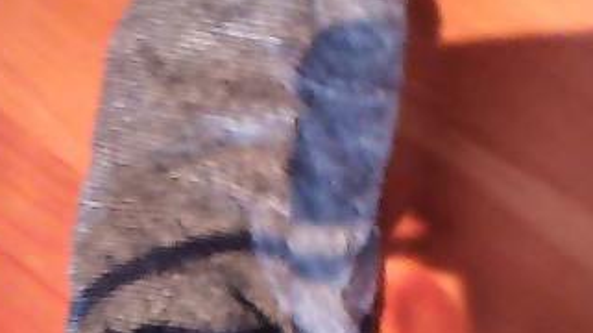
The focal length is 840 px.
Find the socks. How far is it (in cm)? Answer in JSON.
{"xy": [242, 208], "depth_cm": 11.6}
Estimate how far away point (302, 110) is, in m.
0.12
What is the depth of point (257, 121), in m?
0.12
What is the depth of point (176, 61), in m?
0.13
